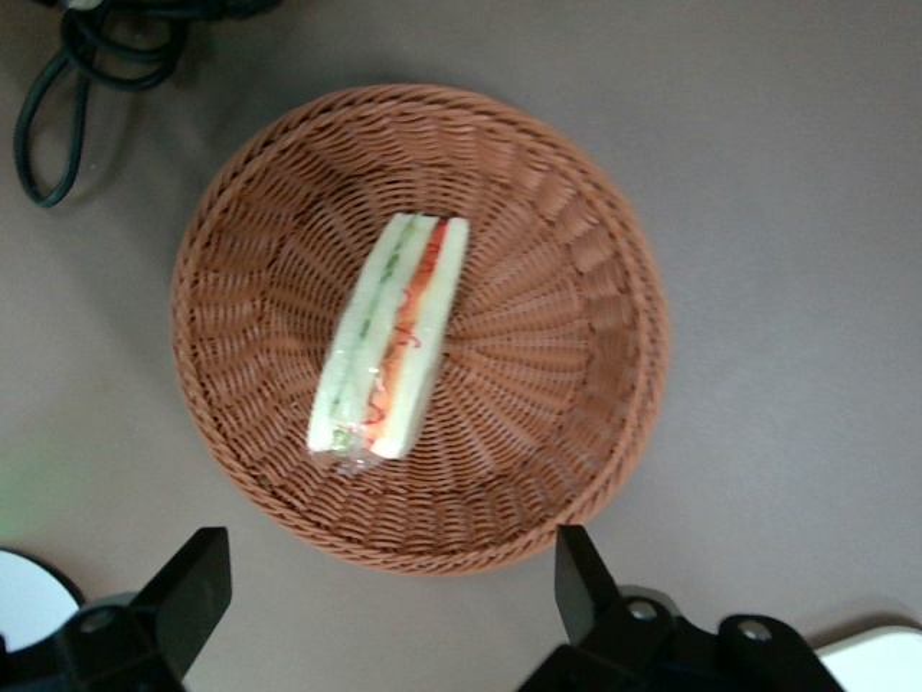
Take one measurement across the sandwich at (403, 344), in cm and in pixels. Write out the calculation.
Actual size ≈ 5.6 cm
Edge pixels: (337, 325), (440, 355)
Apparent size = sqrt((440 - 337)^2 + (355 - 325)^2) = 107 px
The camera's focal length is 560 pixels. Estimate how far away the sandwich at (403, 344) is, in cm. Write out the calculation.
Depth = focal length * actual size / apparent size = 560 * 5.6 / 107 = 29.3 cm
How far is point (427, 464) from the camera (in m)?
0.389
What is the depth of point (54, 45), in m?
0.361
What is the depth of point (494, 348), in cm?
36.0
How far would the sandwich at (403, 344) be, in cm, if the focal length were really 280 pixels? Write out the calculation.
Depth = focal length * actual size / apparent size = 280 * 5.6 / 107 = 14.7 cm
